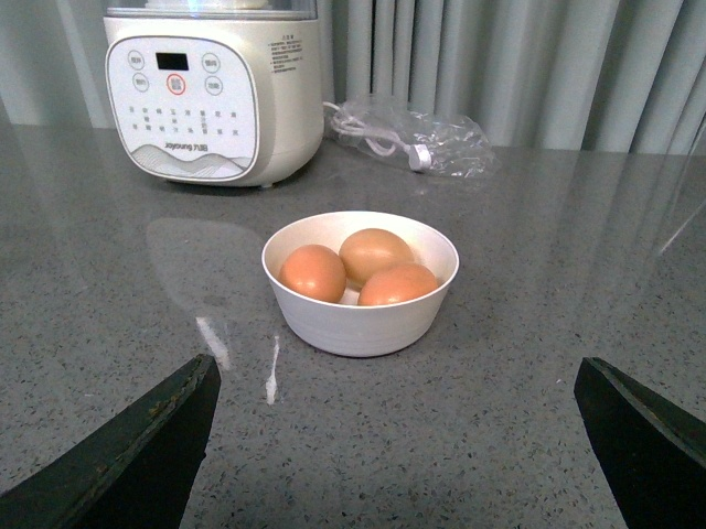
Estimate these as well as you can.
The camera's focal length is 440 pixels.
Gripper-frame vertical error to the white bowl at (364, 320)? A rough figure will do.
Move the gripper 0.06 m down.
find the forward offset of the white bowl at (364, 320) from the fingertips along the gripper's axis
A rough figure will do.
The white bowl at (364, 320): 0.10 m.
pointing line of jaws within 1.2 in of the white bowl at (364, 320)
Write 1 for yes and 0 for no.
0
